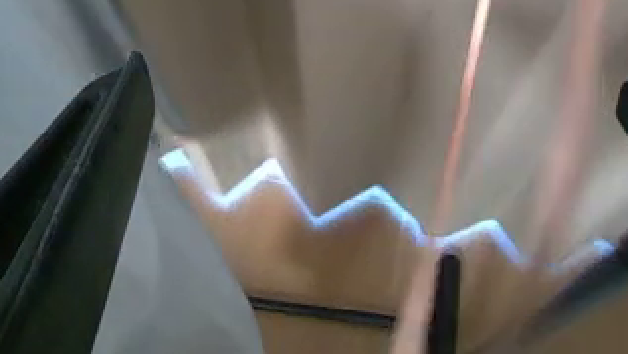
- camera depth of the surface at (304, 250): 1.04 m
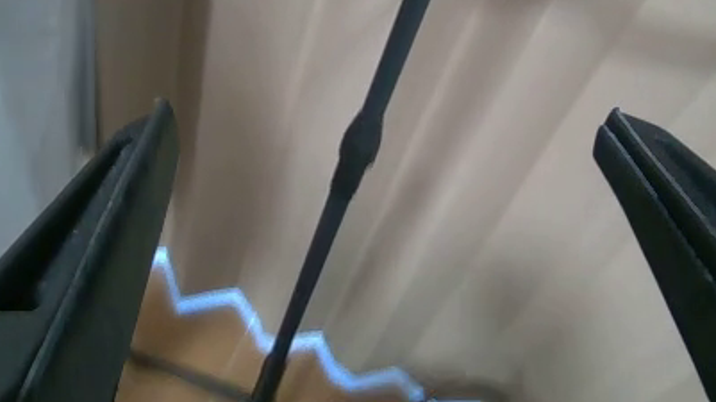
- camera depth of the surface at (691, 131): 0.69 m
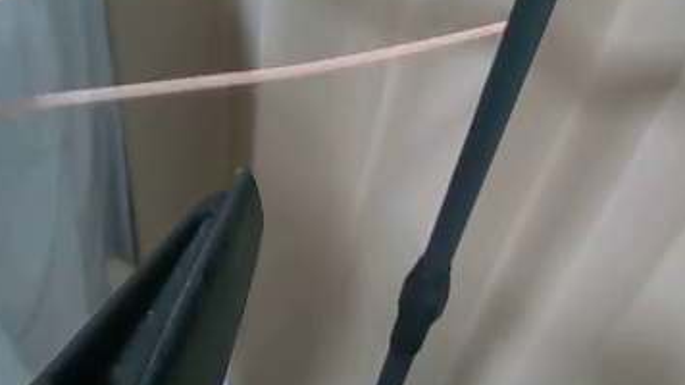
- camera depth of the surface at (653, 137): 0.52 m
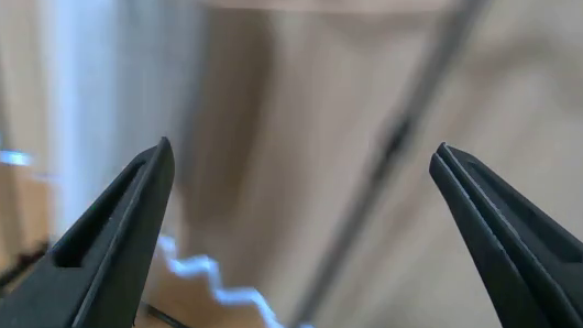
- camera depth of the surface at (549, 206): 0.63 m
